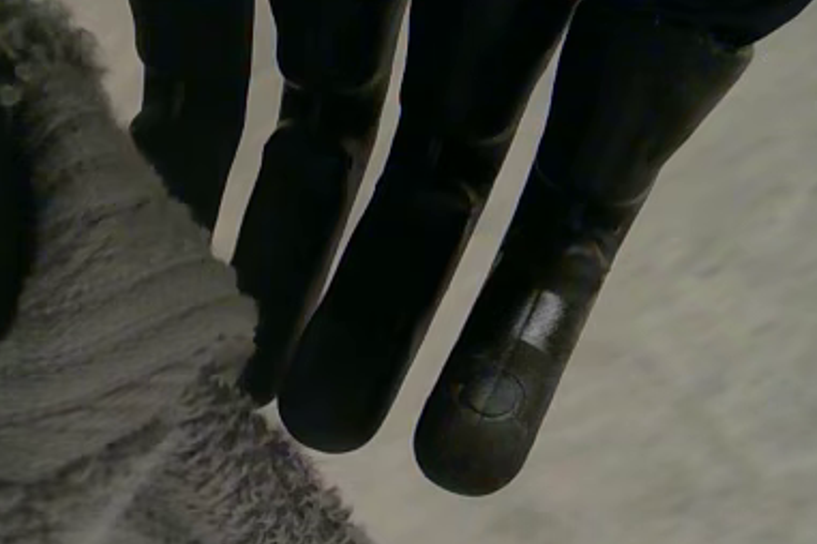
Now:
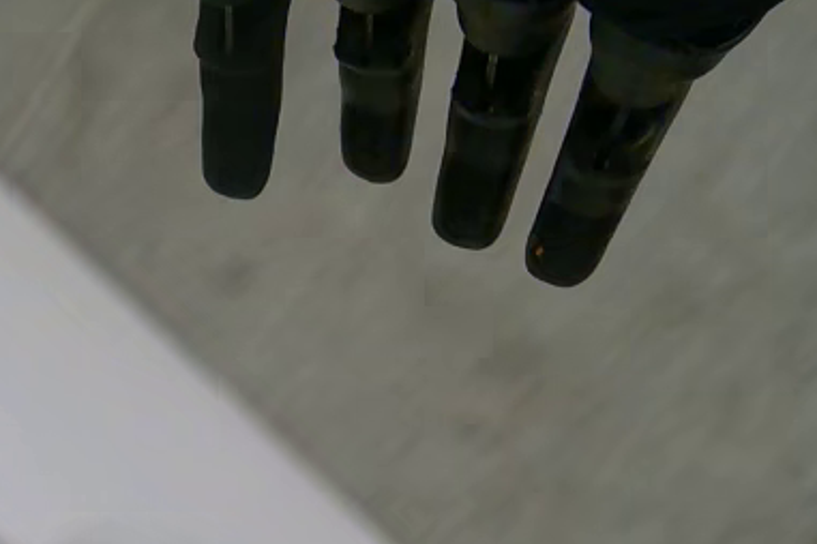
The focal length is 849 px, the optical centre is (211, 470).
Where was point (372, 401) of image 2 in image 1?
[392, 541]
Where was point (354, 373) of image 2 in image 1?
[379, 515]
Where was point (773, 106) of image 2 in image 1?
[772, 339]
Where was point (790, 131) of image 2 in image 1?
[785, 363]
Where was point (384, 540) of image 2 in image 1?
out of view
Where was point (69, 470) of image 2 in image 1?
out of view
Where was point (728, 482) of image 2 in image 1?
out of view
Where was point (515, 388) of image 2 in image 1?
out of view
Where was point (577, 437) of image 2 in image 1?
out of view
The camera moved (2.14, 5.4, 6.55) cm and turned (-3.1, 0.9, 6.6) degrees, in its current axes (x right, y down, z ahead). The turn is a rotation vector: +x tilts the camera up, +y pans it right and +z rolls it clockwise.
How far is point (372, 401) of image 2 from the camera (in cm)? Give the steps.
Match in image 1: (392, 541)
Lens distortion: small
Without the rotation = (392, 541) rotated by (3.1, -0.9, -6.6) degrees = (382, 474)
Shift in y = 474 - 401 = 73 px
Pixels from centre = 474 - 470 = 4 px
Depth = (focal length × move down - pixels from centre × move ahead) / shift = (849 × 5.4 - 4 × 6.55) / 73 = (4584.6 - 26.2) / 73 = 4558.4 / 73 = 62.4 cm
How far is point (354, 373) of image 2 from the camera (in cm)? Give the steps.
Match in image 1: (379, 515)
Lens distortion: small
Without the rotation = (379, 515) rotated by (3.1, -0.9, -6.6) degrees = (366, 450)
Shift in y = 450 - 373 = 77 px
Pixels from centre = 450 - 470 = -20 px
Depth = (focal length × move down - pixels from centre × move ahead) / shift = (849 × 5.4 - (-20) × 6.55) / 77 = (4584.6 - (-131)) / 77 = 4715.6 / 77 = 61.2 cm
